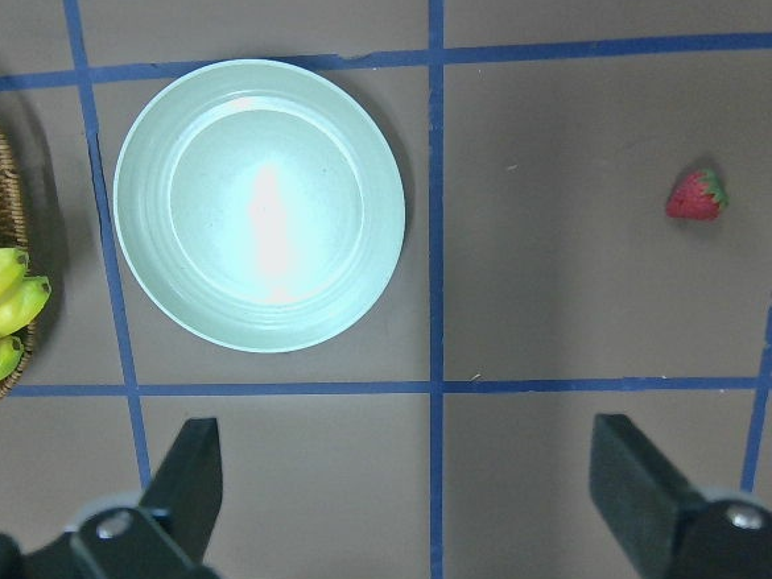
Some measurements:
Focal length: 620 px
Q1. Taking the plate near (260, 205) as reference, does the strawberry near (700, 198) lie to the right or left of it in the picture?
[a] right
[b] left
A1. [a] right

Q2. Quick one: down or up in the image to get the gripper clear of the plate near (260, 205)?
[a] up
[b] down
A2. [b] down

